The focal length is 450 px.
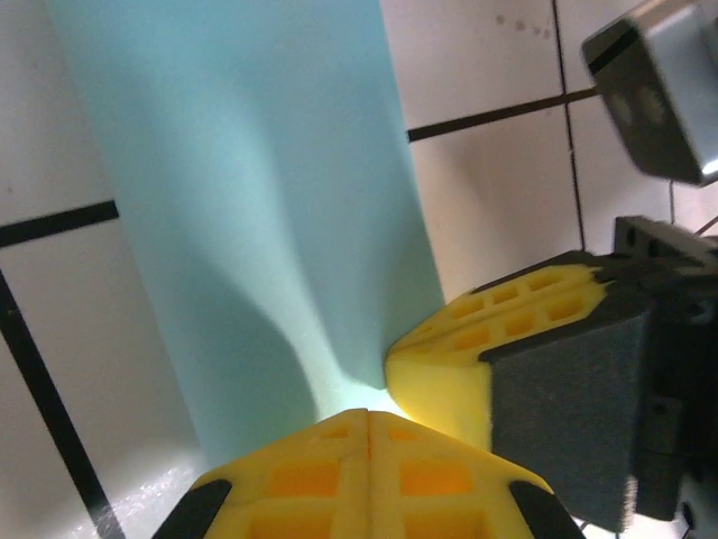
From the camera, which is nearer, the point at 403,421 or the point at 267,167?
the point at 403,421

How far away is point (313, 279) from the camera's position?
12.0 centimetres

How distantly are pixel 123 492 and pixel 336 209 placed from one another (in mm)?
84

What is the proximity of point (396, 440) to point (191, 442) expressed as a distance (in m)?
0.054

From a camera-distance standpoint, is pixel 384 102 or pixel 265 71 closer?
pixel 265 71

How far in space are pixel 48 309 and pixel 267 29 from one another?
8.0cm

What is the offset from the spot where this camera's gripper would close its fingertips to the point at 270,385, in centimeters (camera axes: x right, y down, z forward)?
(-2.4, -0.5, 2.1)

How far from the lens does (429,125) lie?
141 mm

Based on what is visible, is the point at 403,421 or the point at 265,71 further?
the point at 265,71

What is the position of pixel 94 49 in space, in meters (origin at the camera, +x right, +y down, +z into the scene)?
(-0.052, -0.044, 0.087)

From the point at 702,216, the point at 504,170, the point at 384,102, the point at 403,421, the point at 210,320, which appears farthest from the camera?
the point at 702,216

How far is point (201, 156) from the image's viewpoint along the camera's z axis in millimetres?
101

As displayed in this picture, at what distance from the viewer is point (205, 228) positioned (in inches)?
4.04

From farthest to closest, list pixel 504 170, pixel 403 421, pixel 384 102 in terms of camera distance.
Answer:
pixel 504 170 > pixel 384 102 > pixel 403 421

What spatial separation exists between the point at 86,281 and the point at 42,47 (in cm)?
4.5

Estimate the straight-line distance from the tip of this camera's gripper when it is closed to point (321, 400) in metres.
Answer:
0.033

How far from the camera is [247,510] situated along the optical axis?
0.191 ft

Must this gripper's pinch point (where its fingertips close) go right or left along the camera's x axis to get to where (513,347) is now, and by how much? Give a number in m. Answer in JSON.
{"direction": "right", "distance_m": 0.035}

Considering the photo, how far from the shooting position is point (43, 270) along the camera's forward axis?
8.5cm

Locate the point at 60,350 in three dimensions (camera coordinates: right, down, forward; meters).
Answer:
(-0.059, 0.016, 0.088)

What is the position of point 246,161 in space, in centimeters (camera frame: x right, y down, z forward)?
(-2.7, -2.7, 10.7)

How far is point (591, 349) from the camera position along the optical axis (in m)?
0.096

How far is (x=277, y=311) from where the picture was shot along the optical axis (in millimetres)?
115

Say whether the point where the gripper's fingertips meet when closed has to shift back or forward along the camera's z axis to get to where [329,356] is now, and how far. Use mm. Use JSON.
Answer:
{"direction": "forward", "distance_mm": 31}

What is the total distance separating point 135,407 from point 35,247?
0.039 m

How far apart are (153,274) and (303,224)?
3.9cm

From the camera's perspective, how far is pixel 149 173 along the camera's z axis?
0.095 metres
